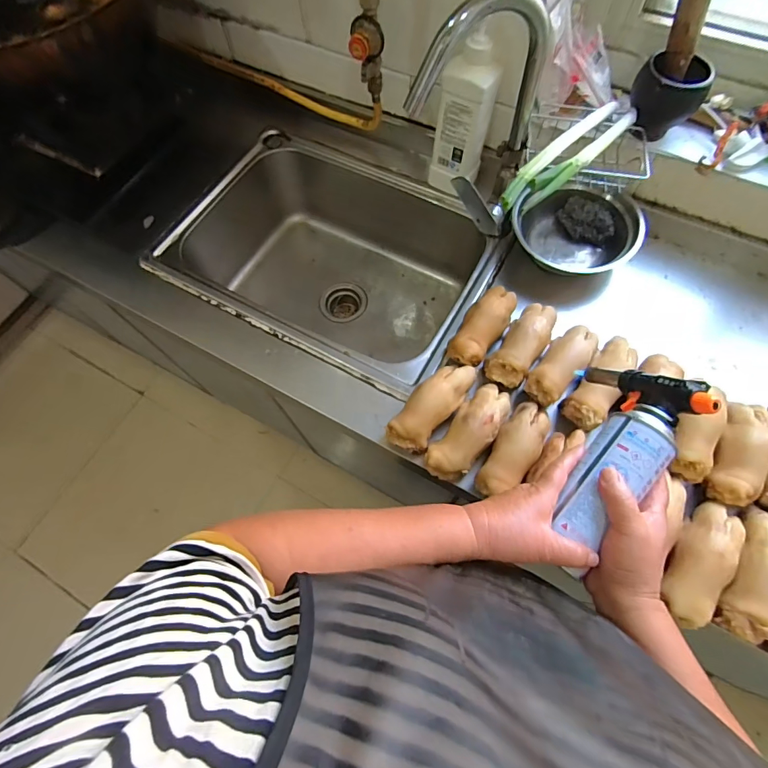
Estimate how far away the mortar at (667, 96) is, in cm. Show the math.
Endpoints: (658, 51), (658, 140)
Physical size: about 13.2 cm
Size in the image = 140 - 51 = 89 px
Focal length: about 430 px
Distance from the camera = focal length * physical size / size in the image = 430 * 13.2 / 89 = 63.8 cm
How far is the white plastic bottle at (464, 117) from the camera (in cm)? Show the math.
Endpoints: (483, 22), (444, 191)
Physical size: about 28.9 cm
Size in the image = sqrt((483 - 444)^2 + (191 - 22)^2) = 173 px
Distance from the camera = focal length * physical size / size in the image = 430 * 28.9 / 173 = 71.8 cm
